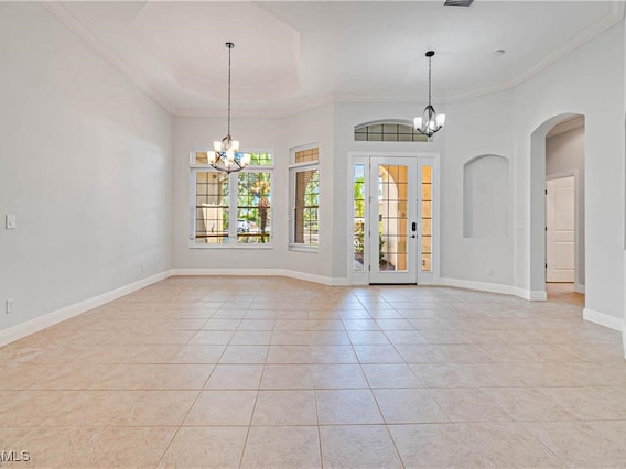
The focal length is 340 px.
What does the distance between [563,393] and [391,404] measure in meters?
1.19

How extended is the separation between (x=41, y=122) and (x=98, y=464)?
346 cm

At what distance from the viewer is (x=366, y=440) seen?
1810 millimetres

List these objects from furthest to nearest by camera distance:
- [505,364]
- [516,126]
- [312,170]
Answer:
[312,170], [516,126], [505,364]

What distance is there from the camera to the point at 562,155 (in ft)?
21.2

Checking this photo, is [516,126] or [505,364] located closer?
[505,364]

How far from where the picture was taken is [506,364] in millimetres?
2811

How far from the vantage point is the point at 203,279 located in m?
6.90

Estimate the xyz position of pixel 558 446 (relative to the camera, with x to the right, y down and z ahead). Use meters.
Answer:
(1.25, 1.08, 1.79)

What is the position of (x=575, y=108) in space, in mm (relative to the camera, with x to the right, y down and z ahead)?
(3323, -1599, 4446)

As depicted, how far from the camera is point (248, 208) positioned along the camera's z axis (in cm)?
743

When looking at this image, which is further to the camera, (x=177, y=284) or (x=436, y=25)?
(x=177, y=284)

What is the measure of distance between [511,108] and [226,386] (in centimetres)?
590

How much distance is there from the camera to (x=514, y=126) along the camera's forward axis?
18.4 feet

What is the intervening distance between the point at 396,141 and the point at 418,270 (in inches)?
96.4

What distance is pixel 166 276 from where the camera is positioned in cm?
694

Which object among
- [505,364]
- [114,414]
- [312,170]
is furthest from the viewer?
[312,170]

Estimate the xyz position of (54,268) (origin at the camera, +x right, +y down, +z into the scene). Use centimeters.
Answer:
(-285, 37, 374)

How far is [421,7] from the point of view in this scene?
3.77 meters

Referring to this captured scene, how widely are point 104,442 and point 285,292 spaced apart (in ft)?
13.0

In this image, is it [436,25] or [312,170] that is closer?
[436,25]

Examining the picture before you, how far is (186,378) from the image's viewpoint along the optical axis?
250 cm

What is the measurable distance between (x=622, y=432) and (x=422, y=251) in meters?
4.63
